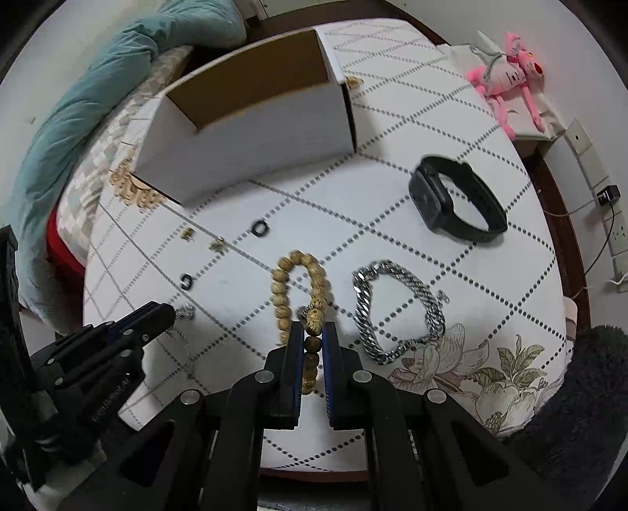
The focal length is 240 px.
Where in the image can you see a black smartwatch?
(455, 204)

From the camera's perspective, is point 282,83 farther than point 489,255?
Yes

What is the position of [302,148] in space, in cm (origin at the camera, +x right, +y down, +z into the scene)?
(-0.7, -8.9, 16.7)

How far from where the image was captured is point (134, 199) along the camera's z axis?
0.802 ft

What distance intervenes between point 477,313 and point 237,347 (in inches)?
6.71

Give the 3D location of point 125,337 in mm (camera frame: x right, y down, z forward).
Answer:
(-117, 44, 113)

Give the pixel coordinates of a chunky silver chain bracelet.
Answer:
[397, 311]

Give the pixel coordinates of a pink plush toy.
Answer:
[506, 75]

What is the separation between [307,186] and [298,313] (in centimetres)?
9.5

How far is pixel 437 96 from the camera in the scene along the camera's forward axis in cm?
17.0

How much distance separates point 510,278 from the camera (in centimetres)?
12.7

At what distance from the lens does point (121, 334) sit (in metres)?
0.11

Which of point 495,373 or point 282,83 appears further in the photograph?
point 282,83

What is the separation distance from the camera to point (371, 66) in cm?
19.8

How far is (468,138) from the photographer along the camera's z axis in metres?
0.15

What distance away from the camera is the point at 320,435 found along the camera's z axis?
0.449ft

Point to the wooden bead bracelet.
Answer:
(283, 291)

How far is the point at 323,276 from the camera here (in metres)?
0.16

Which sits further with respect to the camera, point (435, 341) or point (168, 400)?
point (168, 400)

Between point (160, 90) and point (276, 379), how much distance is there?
73.3cm

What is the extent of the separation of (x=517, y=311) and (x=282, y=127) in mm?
205
